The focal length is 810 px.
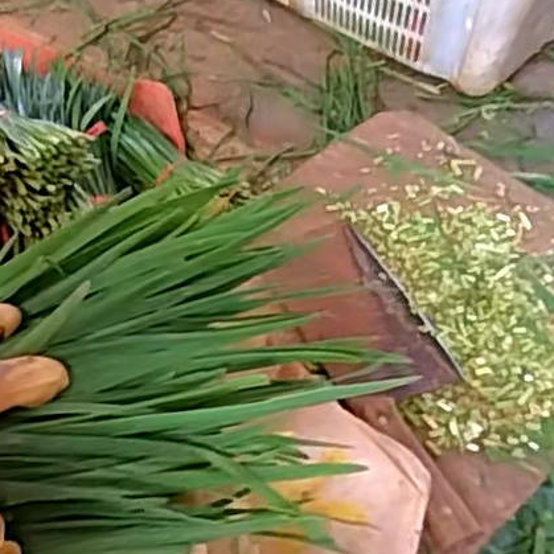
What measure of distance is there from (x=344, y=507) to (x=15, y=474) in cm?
22.7

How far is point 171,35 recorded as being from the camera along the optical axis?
3.902 ft

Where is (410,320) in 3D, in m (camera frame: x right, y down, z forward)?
(0.108, 0.034, 0.717)

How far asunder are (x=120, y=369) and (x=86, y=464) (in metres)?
0.043

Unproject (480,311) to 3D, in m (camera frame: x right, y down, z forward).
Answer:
(0.165, 0.026, 0.727)

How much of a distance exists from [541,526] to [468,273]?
23.2 cm

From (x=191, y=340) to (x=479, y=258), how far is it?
0.468 metres

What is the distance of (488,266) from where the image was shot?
2.497 ft

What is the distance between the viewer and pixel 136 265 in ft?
1.197

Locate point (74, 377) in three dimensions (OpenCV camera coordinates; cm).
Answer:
(-8.7, 4.3, 34.4)

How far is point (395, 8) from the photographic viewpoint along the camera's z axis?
3.653 ft

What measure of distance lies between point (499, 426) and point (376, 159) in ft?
0.951

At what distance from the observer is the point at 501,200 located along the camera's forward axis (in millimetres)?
825

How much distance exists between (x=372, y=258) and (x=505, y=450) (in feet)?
0.627

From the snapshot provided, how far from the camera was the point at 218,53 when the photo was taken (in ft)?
3.816

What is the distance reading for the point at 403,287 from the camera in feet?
2.442

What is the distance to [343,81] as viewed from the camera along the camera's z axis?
3.706ft

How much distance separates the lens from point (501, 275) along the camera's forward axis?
754 mm
